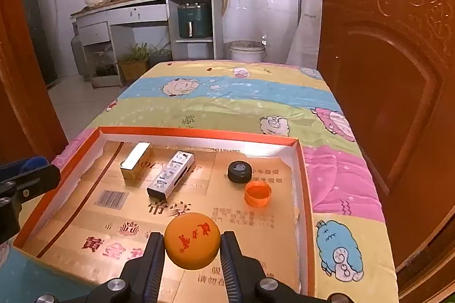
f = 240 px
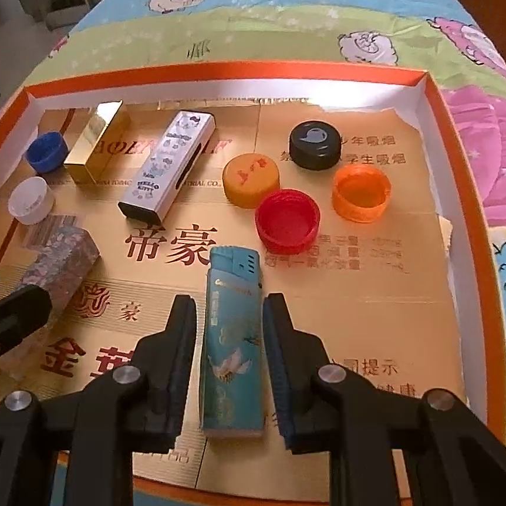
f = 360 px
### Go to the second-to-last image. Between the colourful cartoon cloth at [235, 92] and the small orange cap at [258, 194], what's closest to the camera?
small orange cap

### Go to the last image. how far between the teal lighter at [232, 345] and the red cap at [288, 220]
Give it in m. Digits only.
0.067

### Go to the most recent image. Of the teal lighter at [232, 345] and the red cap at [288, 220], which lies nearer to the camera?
teal lighter

